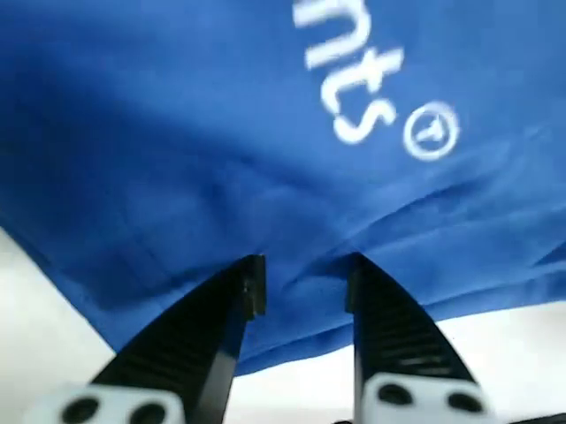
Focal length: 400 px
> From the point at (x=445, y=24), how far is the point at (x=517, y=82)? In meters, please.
From the point at (x=445, y=24) to the point at (x=517, y=82) it is 0.028 m.
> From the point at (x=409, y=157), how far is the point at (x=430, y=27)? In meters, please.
From the point at (x=409, y=157) to the point at (x=430, y=27) it is 0.035 m.
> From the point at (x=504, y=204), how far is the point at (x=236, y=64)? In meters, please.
From the point at (x=504, y=204) to the point at (x=236, y=64) it is 0.093 m.
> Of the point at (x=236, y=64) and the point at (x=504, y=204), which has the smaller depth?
Comparing how far the point at (x=236, y=64) and the point at (x=504, y=204) are from the camera, the nearer is the point at (x=236, y=64).
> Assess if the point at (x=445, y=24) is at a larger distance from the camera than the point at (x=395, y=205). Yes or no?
No.
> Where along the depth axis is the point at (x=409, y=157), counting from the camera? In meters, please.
The camera is separated from the point at (x=409, y=157) by 0.117 m.
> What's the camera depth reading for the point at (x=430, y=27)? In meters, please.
In camera coordinates, the point at (x=430, y=27) has a depth of 0.099 m.
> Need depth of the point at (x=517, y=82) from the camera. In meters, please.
The point at (x=517, y=82) sits 0.108 m from the camera.
